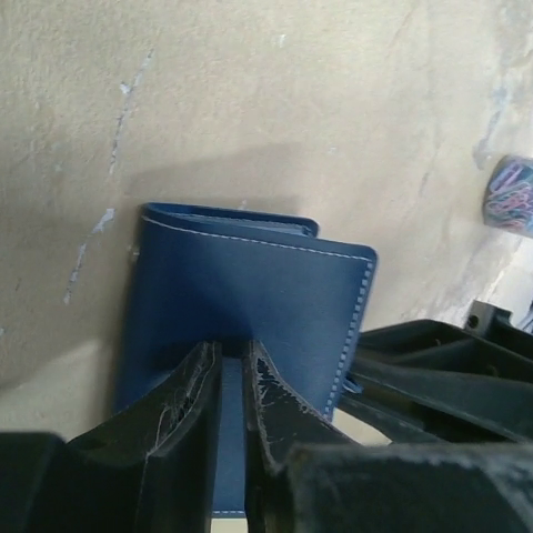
Q: How far in front of the end effector tip, along its axis, is the navy-blue bifold card holder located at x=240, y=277? Report lengths in inches. Return JSON.
A: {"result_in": 0.5}
